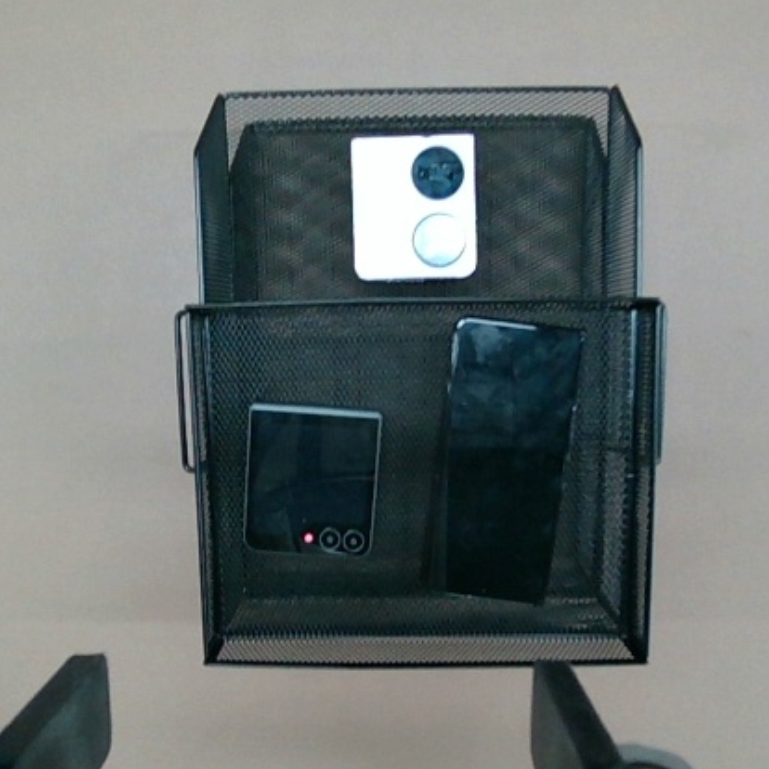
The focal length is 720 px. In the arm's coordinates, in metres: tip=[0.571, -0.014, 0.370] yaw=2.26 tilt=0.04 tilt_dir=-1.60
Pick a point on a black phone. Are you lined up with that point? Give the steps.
Black phone: at (515, 372)
Spot straight below the gripper: (365, 484)
Error right in the picture ≈ 0.085 m
Error up in the picture ≈ 0.061 m
Picture right, in the arm's axes = (cos(yaw), sin(yaw)) = (cos(2.26), sin(2.26)) = (-0.636, 0.772)
Picture up, in the arm's axes = (-sin(yaw), cos(yaw)) = (-0.772, -0.636)
Move = error right * picture right + error up * picture up = 0.085 * (-0.636, 0.772) + 0.061 * (-0.772, -0.636) = (-0.101, 0.027) m
New position = tip + move = (0.571, -0.014) + (-0.101, 0.027) = (0.470, 0.013) m
Length of the move = sqrt((-0.101)^2 + 0.027^2) = 0.105 m
Lined up (within 0.02 m)? 0.105 >= 0.02, so no
